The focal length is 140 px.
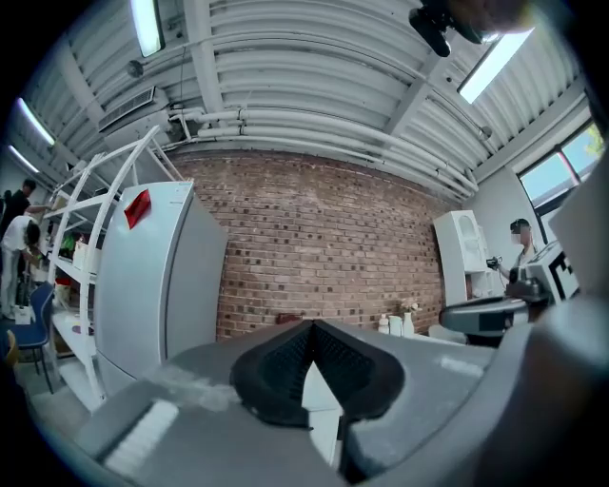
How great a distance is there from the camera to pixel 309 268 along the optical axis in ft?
3.445

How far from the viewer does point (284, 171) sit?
1.278 meters

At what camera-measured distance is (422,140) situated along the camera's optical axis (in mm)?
1275

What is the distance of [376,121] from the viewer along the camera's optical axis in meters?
1.210

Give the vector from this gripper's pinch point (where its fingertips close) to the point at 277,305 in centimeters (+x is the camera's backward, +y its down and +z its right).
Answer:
(-83.1, 36.3, -22.1)

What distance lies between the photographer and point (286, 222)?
1.130 metres

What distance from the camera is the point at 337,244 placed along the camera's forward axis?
1135 mm

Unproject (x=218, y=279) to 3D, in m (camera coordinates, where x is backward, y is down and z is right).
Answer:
(-0.833, 0.216, -0.584)

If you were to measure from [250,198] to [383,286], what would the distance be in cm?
135.0

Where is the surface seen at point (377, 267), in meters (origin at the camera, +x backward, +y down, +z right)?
(-1.128, 0.183, 0.581)

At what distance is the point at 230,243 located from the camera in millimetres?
1015

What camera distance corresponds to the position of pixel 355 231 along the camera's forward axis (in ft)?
3.924

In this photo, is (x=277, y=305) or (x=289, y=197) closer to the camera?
(x=277, y=305)

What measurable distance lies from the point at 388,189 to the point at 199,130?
2.092 meters

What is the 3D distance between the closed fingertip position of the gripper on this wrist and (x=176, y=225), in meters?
0.594

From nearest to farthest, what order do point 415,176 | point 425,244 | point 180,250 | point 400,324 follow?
point 180,250, point 400,324, point 425,244, point 415,176

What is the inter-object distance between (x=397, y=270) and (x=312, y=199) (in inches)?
38.88

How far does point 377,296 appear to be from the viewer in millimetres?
1057

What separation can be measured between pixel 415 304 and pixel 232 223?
1.560 meters

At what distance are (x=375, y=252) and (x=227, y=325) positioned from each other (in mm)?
1280

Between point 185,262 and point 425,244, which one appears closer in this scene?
point 185,262

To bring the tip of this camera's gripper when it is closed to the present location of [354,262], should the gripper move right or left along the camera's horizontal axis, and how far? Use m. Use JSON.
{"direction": "right", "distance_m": 0.364}

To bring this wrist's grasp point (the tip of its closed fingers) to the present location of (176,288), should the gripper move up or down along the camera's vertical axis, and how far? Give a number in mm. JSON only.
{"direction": "down", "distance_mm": 113}

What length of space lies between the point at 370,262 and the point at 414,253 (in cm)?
54.1

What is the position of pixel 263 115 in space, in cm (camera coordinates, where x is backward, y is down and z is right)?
(-93.3, -110.6, -37.9)

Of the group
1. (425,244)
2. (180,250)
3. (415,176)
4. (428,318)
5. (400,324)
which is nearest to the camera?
(180,250)
